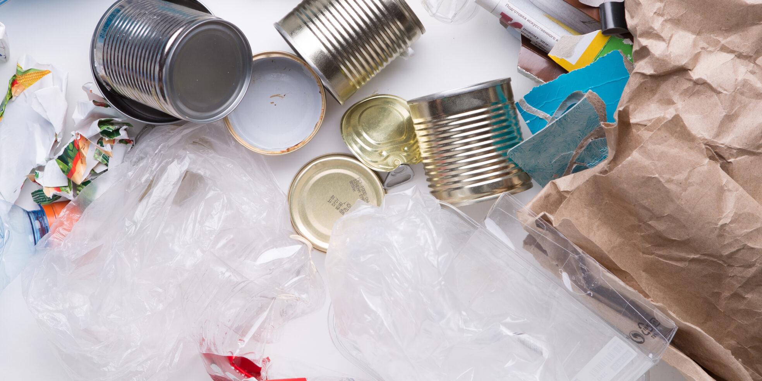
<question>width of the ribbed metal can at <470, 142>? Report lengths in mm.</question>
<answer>About 72 mm.</answer>
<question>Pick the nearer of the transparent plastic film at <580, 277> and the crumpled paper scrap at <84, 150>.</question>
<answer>The transparent plastic film.</answer>
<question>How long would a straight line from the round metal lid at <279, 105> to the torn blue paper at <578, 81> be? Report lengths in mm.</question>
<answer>About 229 mm.</answer>
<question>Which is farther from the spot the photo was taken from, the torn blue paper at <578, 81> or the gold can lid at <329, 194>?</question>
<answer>The gold can lid.</answer>
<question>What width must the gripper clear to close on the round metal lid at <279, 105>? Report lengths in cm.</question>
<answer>About 8.2 cm.</answer>
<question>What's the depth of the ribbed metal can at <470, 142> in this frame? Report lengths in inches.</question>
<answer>About 15.0 in.</answer>
